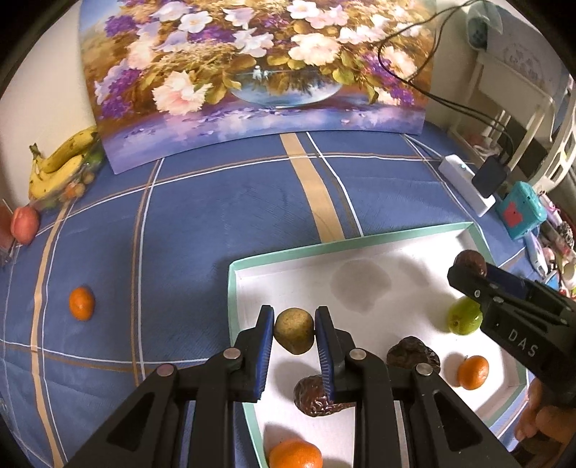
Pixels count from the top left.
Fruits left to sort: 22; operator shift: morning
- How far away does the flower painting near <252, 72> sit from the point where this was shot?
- 228 millimeters
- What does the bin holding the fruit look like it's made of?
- Smooth, hard plastic
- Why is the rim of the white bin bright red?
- The rim of the white bin is actually green, not red.
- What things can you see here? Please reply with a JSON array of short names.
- ["black gripper fingers", "small tan round fruit", "white bin", "dark wrinkled fruits", "green fruit", "orange fruits", "bananas", "flower picture", "blue striped cloth", "hand"]
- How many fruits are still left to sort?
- There are 22 fruits left to sort.
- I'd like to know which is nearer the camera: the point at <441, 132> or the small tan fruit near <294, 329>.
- the small tan fruit near <294, 329>
